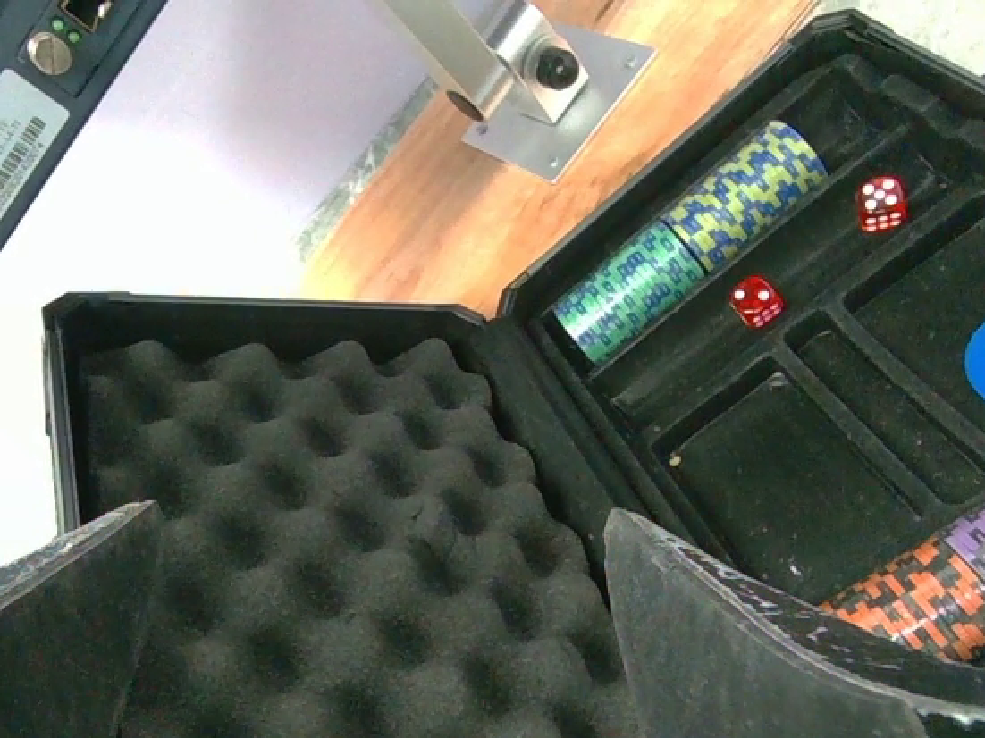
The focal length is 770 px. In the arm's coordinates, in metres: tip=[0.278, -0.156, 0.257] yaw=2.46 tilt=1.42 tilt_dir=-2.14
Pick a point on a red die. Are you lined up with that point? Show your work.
Red die: pixel (880, 197)
Spot straight below the gripper: (726, 700)
Gap right in the picture ~ 0.110 m
Gap up in the picture ~ 0.198 m
Picture right, in the arm's axes = (cos(yaw), sin(yaw)) = (cos(2.46), sin(2.46)) = (-0.777, 0.630)
Picture up, in the arm's axes = (-sin(yaw), cos(yaw)) = (-0.630, -0.777)
Move = gap right * picture right + gap up * picture up = 0.110 * (-0.777, 0.630) + 0.198 * (-0.630, -0.777) = (-0.210, -0.085) m
Goal = tip + move = (0.278, -0.156) + (-0.210, -0.085) = (0.068, -0.241) m
Length of the move = sqrt((-0.210)**2 + (-0.085)**2) = 0.227 m
Lined up (within 0.02 m)? 0.227 >= 0.02, so no
